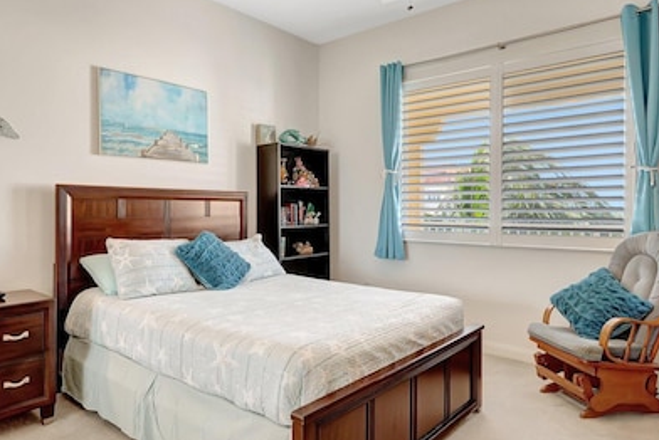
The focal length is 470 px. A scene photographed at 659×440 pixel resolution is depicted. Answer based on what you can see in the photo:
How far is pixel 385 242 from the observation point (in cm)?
472

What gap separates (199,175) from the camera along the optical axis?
4.20m

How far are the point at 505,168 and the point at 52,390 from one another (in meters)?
3.75

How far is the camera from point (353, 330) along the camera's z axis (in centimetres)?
228

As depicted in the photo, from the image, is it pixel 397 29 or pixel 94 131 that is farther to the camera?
pixel 397 29

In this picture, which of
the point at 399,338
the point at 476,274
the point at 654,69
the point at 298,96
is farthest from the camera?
the point at 298,96

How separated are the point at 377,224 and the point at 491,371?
180 cm

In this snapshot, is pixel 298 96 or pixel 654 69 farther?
pixel 298 96

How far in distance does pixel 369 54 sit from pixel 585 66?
207 centimetres

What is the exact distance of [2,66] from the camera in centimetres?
298

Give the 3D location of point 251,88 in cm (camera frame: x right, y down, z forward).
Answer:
(-79, -132, 467)

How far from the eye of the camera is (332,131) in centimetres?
527

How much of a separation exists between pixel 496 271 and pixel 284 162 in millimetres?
2294

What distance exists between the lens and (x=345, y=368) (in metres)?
2.03

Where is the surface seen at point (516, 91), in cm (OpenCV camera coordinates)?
(157, -109, 404)

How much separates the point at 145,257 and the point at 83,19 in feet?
6.07

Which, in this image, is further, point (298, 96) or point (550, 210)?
point (298, 96)

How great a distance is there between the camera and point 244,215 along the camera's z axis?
14.8ft

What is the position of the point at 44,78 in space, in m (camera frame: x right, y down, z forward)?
(-1.99, -0.99, 3.18)

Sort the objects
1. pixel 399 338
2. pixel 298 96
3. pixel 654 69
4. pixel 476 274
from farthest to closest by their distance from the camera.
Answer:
pixel 298 96, pixel 476 274, pixel 654 69, pixel 399 338

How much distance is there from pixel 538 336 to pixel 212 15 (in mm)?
3806

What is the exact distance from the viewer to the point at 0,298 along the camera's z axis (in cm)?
267

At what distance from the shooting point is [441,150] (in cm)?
451
